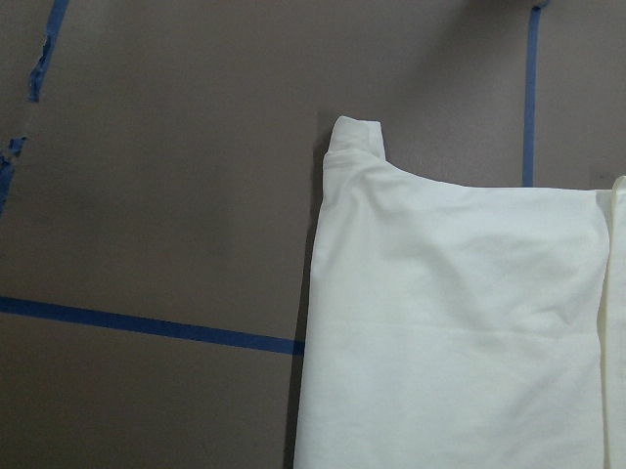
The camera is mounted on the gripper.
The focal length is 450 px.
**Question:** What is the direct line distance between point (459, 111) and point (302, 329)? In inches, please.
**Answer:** 9.0 in

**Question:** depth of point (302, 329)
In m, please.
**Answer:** 0.326 m

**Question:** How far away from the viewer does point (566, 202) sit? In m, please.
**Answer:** 0.391 m

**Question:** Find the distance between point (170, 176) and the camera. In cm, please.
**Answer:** 33.2 cm

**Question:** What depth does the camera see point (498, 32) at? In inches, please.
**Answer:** 16.3 in

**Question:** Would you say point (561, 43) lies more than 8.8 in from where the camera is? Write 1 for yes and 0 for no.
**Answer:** 1

